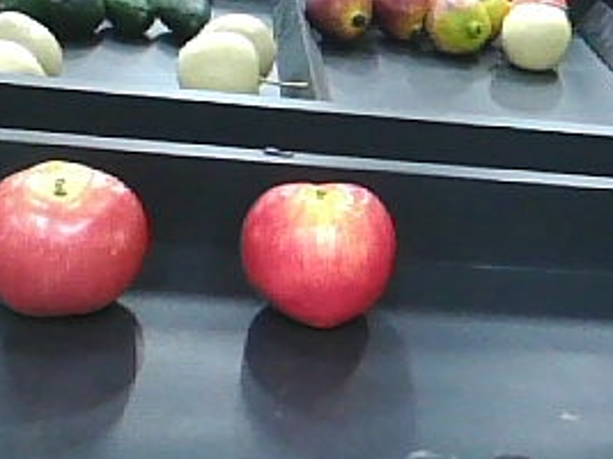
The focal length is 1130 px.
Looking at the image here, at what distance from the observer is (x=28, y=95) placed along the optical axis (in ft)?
3.010

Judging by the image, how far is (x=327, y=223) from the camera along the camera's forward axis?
705mm

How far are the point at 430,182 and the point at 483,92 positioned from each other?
0.468 m

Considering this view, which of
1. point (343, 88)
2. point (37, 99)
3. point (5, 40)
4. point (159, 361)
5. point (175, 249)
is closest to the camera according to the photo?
point (159, 361)

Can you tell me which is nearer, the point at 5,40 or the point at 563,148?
the point at 563,148

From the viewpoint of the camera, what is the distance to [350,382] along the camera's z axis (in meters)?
0.682

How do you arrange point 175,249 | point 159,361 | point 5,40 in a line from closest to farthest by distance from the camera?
point 159,361
point 175,249
point 5,40

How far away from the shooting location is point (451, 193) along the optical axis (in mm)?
825

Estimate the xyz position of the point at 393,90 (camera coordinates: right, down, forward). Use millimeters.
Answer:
(94, -151, 1238)

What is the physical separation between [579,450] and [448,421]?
0.252 ft

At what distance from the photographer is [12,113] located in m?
0.923

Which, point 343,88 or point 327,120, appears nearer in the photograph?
point 327,120

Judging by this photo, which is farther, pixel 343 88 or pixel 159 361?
pixel 343 88

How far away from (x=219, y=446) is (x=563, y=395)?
213 mm

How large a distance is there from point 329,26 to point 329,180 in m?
0.588

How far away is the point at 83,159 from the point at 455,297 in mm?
274

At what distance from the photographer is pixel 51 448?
60.6 cm

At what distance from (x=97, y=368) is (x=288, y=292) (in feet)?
0.391

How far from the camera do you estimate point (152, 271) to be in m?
0.803

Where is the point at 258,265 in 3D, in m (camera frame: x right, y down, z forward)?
(-0.030, 0.022, 0.719)

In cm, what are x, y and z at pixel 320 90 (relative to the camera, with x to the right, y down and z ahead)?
(1.4, -13.4, 110.9)

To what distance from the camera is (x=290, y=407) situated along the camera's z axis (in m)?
0.652

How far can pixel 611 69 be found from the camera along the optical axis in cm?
140.2
